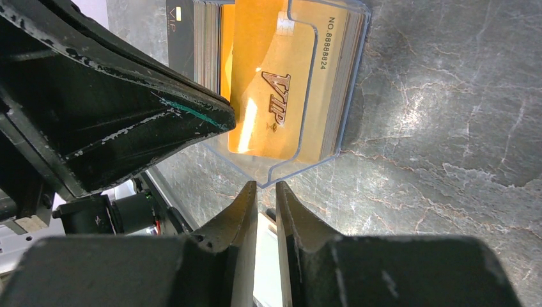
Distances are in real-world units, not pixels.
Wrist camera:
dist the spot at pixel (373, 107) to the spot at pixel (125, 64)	12.5 centimeters.
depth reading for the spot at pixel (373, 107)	15.5 centimeters.
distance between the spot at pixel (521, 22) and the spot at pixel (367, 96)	6.8 centimeters.
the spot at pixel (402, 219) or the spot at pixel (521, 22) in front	The spot at pixel (521, 22).
